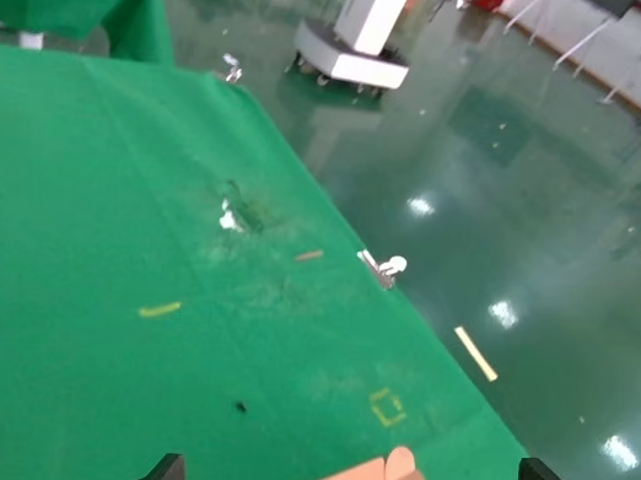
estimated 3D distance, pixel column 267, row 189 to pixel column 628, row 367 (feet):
6.9
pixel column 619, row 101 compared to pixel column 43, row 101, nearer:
pixel column 43, row 101
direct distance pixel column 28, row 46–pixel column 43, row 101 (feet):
2.6
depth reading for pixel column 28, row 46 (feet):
4.3
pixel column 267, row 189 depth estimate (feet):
2.5
